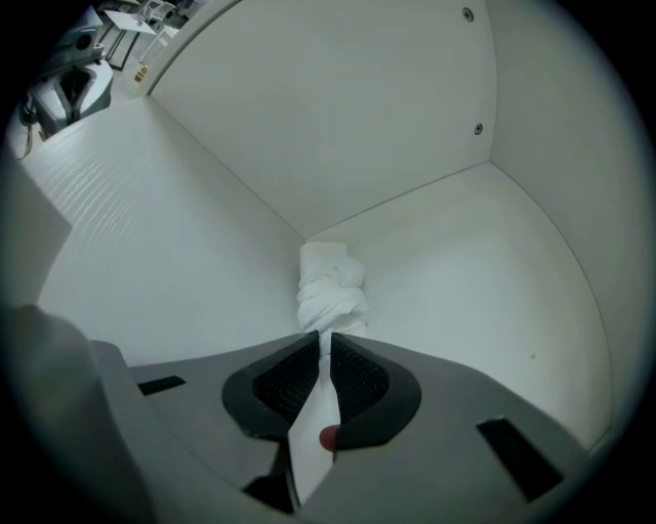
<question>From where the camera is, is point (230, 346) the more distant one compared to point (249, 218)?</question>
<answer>No</answer>
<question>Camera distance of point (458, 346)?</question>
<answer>9.6 centimeters</answer>
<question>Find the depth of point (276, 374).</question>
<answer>6.3 centimeters</answer>
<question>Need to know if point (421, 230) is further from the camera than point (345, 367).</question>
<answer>Yes</answer>
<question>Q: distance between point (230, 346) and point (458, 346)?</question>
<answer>17.6 centimeters</answer>
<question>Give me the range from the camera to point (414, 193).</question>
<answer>17.8 centimeters</answer>
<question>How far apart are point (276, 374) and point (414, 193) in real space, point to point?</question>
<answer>22.7 centimeters</answer>
